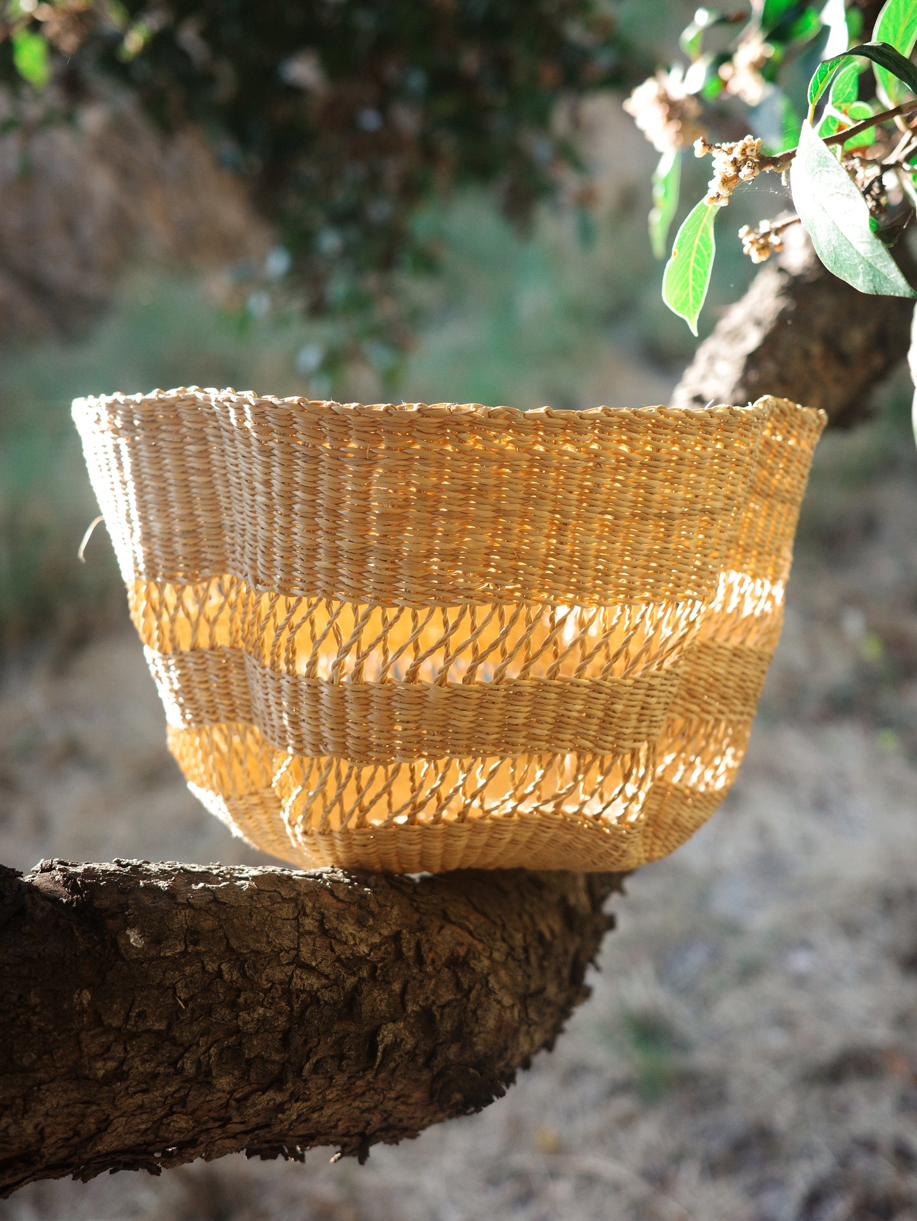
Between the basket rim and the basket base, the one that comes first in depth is the basket rim.
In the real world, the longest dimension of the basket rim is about 10 inches.
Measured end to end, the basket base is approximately 8 inches.
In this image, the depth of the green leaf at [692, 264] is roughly 20 inches.
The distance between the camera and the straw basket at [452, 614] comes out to 20 inches.
